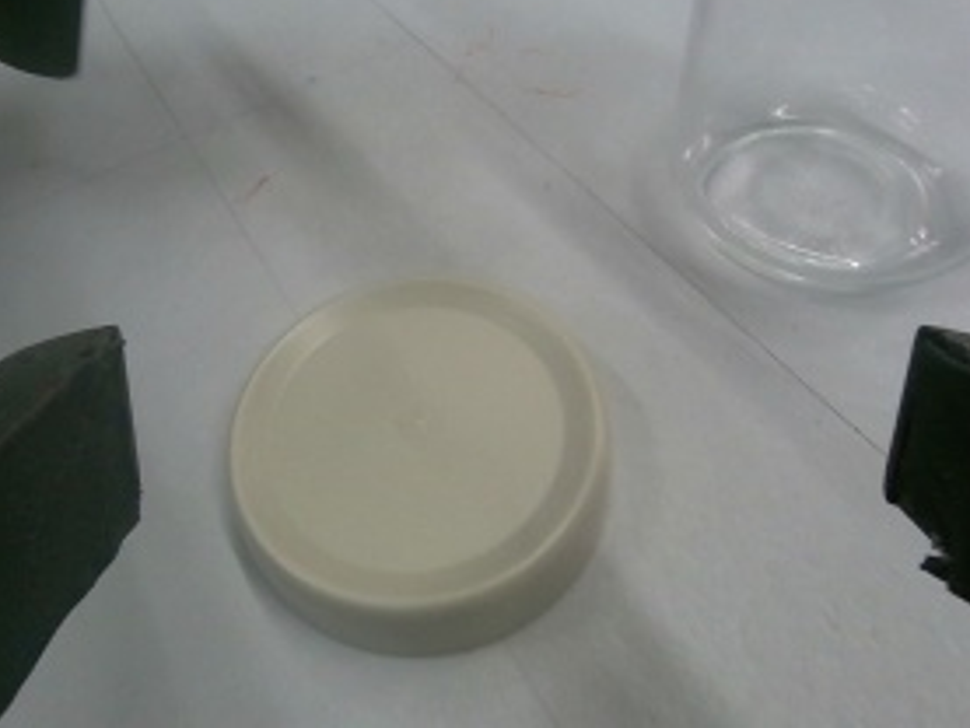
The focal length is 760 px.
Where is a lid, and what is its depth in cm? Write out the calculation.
Pixel: (425, 460)
Endpoints: (234, 503), (603, 437)
Apparent span = sqrt((603 - 234)^2 + (503 - 437)^2) = 375 px
Real span ≈ 7.6 cm
Depth = focal length * real span / apparent span = 760 * 7.6 / 375 = 15.4 cm
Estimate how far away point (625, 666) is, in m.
0.146
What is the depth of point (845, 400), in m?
0.175
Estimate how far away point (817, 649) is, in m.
0.144
